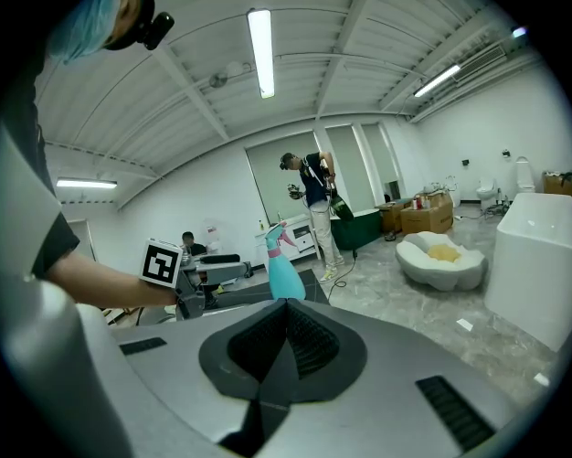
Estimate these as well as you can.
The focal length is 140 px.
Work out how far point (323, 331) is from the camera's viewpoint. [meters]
0.072
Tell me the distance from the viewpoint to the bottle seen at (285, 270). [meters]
0.321
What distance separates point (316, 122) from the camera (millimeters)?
2591
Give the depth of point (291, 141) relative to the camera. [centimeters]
270.6
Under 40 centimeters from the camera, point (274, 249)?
yes
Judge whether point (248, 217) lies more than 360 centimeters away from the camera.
no
